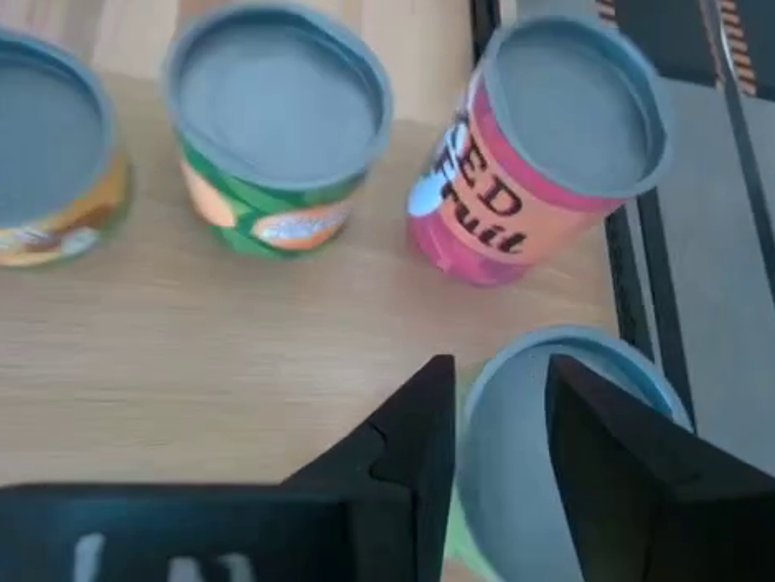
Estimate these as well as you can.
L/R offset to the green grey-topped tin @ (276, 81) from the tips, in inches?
left: 2.4

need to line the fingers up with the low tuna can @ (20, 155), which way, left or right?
left

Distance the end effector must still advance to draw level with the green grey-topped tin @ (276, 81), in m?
0.068

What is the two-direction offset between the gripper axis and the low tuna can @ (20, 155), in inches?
left: 5.1 and up: 1.6

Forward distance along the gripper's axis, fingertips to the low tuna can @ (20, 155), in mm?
54

